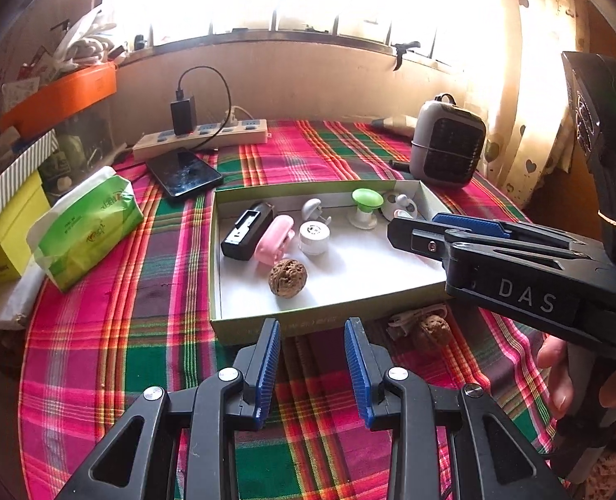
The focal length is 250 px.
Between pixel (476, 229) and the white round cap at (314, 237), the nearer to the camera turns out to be pixel (476, 229).
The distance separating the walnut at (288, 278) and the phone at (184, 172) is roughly 9.5 inches.
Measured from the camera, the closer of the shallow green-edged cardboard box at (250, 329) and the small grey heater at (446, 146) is the shallow green-edged cardboard box.
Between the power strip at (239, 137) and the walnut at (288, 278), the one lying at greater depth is the power strip.
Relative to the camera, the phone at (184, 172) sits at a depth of 12.3 inches.
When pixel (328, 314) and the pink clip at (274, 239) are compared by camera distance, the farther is the pink clip at (274, 239).
